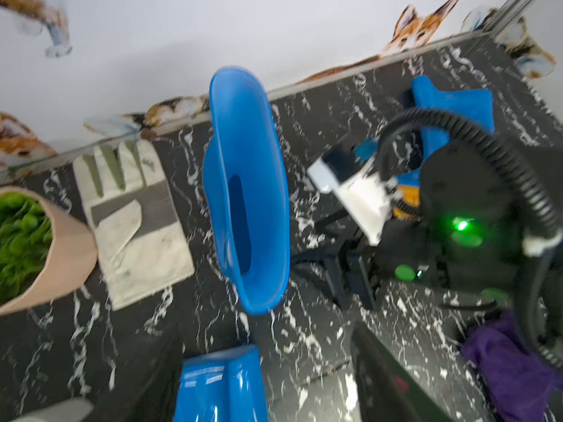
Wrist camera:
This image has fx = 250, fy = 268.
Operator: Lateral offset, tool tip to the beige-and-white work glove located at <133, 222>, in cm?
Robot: Left: 22.2 cm
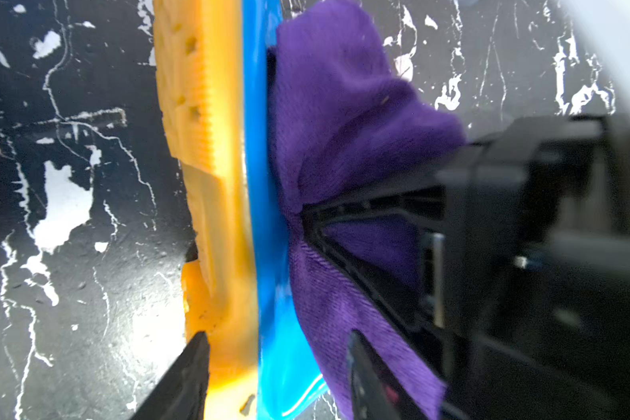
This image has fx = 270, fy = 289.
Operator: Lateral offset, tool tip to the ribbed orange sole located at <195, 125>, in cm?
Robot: Left: 2.6 cm
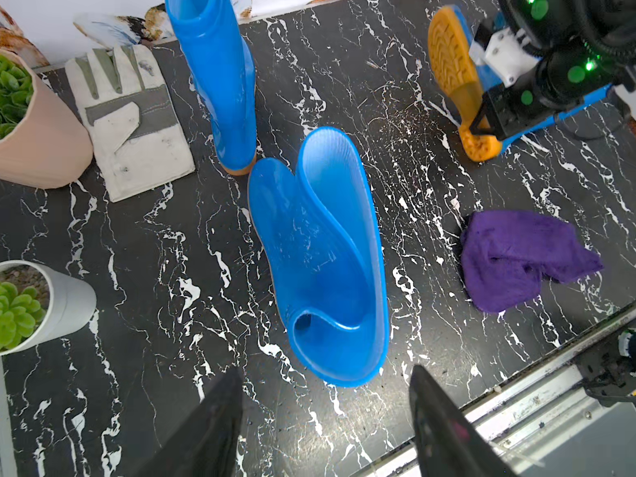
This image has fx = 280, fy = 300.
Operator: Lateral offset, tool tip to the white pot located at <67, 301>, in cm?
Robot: Left: 29.8 cm
